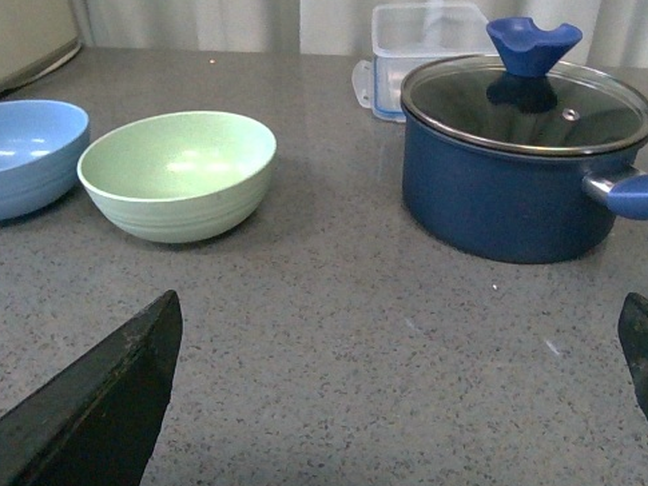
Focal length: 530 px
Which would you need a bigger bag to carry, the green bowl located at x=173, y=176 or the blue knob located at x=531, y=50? the green bowl
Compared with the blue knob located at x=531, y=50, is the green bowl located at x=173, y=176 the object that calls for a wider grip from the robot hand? yes
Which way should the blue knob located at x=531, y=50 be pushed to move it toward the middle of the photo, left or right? left
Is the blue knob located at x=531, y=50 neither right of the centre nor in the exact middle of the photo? no
